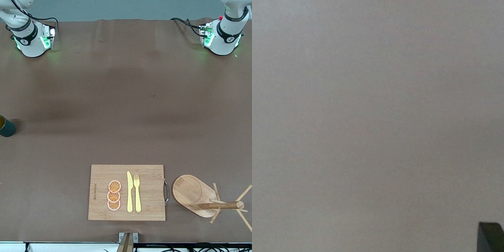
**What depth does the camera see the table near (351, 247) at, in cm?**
69.3cm, roughly.

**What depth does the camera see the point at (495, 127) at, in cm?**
64.2cm, roughly.

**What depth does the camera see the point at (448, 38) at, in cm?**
61.5cm, roughly.

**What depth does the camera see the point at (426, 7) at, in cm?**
60.6cm, roughly.

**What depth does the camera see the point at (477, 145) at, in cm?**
64.9cm, roughly.

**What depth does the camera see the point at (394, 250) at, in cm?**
69.1cm, roughly.

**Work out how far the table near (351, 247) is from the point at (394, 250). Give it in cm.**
6.6cm

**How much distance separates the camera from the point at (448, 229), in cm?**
Around 68.1cm.

